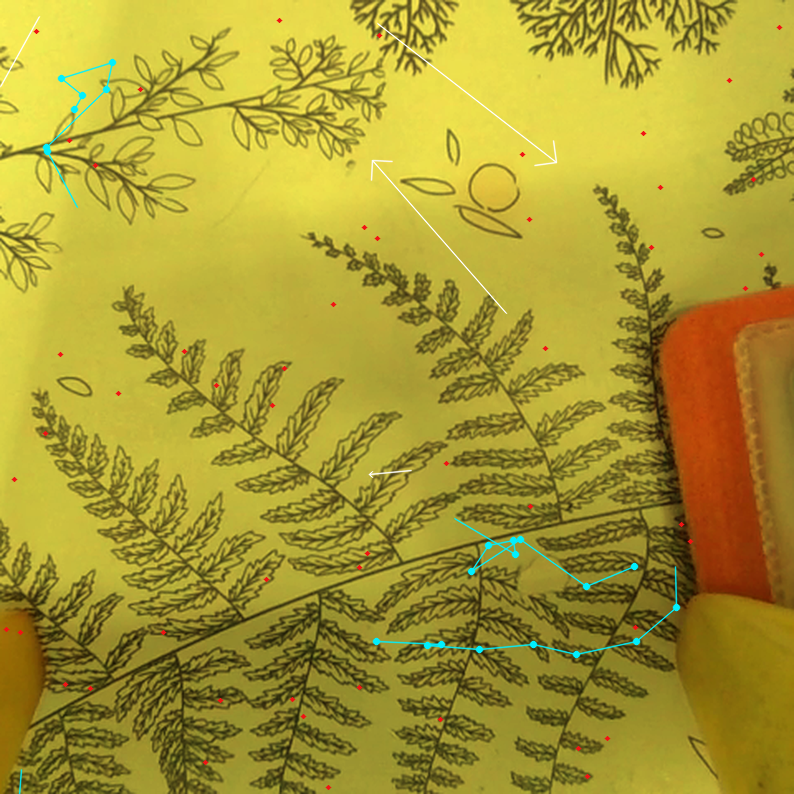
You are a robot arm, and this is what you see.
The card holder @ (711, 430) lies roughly 5.8 cm from the fingertips.
